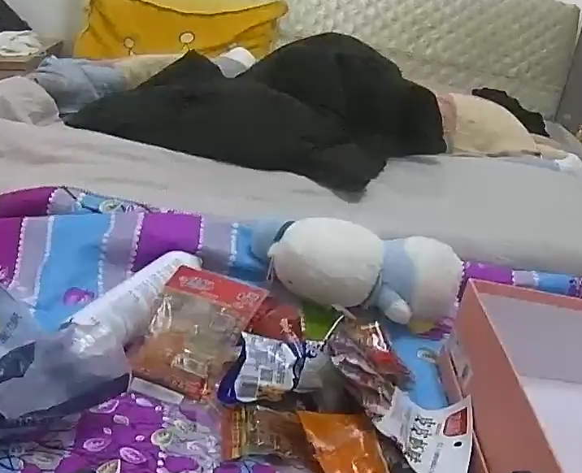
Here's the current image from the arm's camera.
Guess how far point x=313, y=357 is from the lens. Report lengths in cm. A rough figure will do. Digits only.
59
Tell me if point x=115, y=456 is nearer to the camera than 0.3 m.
No
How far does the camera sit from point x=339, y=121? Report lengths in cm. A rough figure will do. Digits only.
111
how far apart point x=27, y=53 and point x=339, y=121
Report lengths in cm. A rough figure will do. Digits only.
114
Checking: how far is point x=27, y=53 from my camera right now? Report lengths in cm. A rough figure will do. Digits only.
171
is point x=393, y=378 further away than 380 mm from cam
Yes
